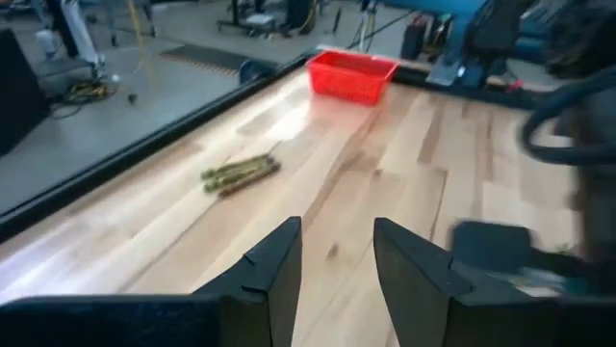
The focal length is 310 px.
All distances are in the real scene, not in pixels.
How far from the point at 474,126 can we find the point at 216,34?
3997mm

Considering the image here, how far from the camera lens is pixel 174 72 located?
2.814m

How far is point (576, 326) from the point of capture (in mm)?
36

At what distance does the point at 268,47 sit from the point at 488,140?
3420 mm

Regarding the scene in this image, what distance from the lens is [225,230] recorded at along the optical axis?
1.027 feet

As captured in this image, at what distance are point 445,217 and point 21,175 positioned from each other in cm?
205.8

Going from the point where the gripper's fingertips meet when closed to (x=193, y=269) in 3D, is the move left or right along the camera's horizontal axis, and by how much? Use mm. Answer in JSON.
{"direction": "left", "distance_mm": 113}

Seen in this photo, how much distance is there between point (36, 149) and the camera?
177.6 centimetres

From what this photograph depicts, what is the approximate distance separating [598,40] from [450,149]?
0.921 ft

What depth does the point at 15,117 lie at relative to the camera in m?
1.834

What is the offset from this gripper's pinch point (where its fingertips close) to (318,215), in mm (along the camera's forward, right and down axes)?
(228, -2, 23)

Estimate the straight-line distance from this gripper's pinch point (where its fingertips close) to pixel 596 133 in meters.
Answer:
0.168

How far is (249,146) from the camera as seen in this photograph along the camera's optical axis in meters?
0.439

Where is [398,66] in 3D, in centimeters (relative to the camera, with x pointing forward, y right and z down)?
(69.7, 19.8, -24.5)

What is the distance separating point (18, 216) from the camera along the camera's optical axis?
29.7 centimetres

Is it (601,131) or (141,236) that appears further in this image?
(141,236)

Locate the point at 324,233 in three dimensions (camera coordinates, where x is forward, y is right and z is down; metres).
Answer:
(0.316, 0.014, 0.058)

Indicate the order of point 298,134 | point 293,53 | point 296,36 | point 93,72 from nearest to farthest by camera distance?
point 298,134, point 93,72, point 293,53, point 296,36

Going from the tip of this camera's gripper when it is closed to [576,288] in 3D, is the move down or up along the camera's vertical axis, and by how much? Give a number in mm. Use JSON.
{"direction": "down", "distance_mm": 35}

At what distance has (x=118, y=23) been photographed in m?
3.911

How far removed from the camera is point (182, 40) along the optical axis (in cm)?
357.6

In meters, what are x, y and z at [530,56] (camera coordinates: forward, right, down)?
(0.766, 0.547, -0.298)

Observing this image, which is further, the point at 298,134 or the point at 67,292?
the point at 298,134

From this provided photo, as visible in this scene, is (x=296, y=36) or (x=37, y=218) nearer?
(x=37, y=218)

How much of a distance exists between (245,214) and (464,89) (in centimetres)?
51.1

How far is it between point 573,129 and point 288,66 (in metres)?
0.560

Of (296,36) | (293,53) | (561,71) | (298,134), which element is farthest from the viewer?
(296,36)
